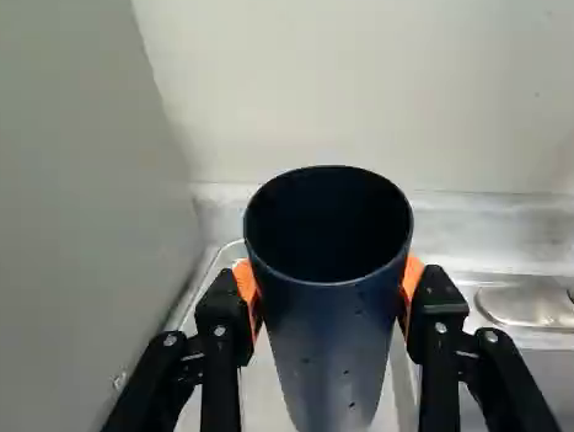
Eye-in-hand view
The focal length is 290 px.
Estimate, in the real 3D scene, the distance from the point at (155, 406) to the point at (307, 24). Reply in plain English. Answer: Between the point at (155, 406) and the point at (307, 24), the distance is 0.331 metres.
Estimate, in the real 3D scene, the distance from the point at (7, 299) to the point at (41, 355). Reply in plain English. Answer: Between the point at (7, 299) and the point at (41, 355), the distance is 0.043 metres.
Estimate, in the real 3D scene, the distance from the point at (409, 400) to the point at (462, 371). Reply in plain English. Answer: Between the point at (409, 400) and the point at (462, 371), the distance is 0.181 metres.
How much distance separates the camera from the point at (462, 371)? Reply in plain English. Answer: The point at (462, 371) is at a depth of 0.108 metres.
Which has more distance from the camera: the point at (41, 355) or the point at (107, 211)? Reply in plain English. Answer: Of the point at (107, 211) and the point at (41, 355), the more remote from the camera is the point at (107, 211).
The point at (409, 400) is how far from the camera? Reply in plain English. Answer: In this image, the depth of the point at (409, 400) is roughly 0.253 metres.
In terms of depth, which comes first from the camera: the point at (155, 406) or the point at (7, 299)? Reply in plain English. Answer: Measured from the camera, the closer of the point at (155, 406) and the point at (7, 299) is the point at (155, 406).
